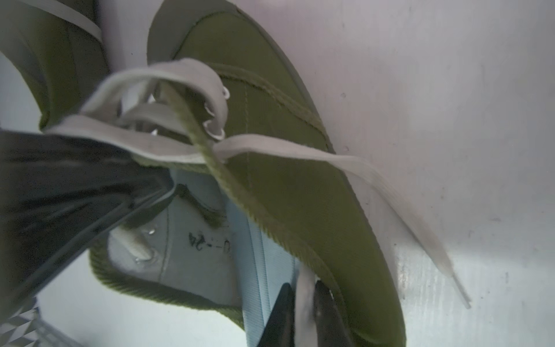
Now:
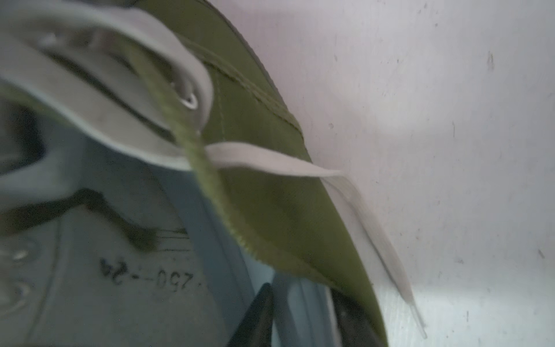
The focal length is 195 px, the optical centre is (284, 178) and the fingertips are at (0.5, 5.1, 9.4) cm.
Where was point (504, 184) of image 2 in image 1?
out of view
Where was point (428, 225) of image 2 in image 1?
[454, 183]
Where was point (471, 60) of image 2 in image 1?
out of view
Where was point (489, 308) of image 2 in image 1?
[536, 270]
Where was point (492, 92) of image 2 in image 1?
out of view
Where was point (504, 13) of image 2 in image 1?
out of view
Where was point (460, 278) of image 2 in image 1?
[495, 239]
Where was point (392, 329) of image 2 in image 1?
[423, 288]
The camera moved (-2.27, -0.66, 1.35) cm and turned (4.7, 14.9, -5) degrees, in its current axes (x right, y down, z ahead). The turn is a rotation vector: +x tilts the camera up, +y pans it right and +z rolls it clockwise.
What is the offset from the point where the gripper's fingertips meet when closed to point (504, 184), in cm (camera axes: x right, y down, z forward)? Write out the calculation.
In image 1: out of view, so can't triangulate
Depth by eye ≈ 11.4 cm
Right of the camera = (x − centre x) × depth ÷ focal length = (504 − 284) × 11.4 ÷ 195 = 12.9 cm
Down from the camera = (y − centre y) × depth ÷ focal length = (184 − 178) × 11.4 ÷ 195 = 0.4 cm
From the fingertips = (right, down, depth) − fingertips = (12.9, 0.4, 11.4) − (0.5, 5.1, 9.4) = (12.4, -4.7, 2.0) cm
Between the fingers? no
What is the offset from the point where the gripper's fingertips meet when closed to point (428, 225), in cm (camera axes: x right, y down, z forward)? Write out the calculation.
In image 1: (454, 183)
Lens distortion: small
Without the rotation = (454, 183) rotated by (-4.7, -14.9, 5) degrees = (379, 208)
Shift in x = 379 − 428 = -49 px
Pixels from centre = 379 − 284 = 95 px
Depth = (focal length × move right − pixels from centre × move ahead) ÷ shift = (195 × (-2.27) − 95 × 1.35) ÷ (-49) = (-442.65 − 128.25) ÷ (-49) = -570.9 ÷ (-49) = 11.7 cm
Right of the camera ≈ 8.7 cm
Down from the camera ≈ 2.6 cm
From the fingertips = (right, down, depth) − fingertips = (8.7, 2.6, 11.7) − (0.5, 5.1, 9.4) = (8.2, -2.5, 2.3) cm
Between the fingers? no
